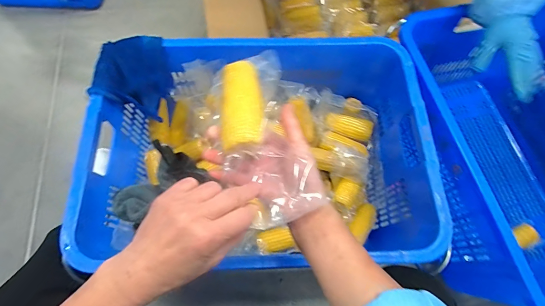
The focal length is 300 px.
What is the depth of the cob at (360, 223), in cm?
66.7
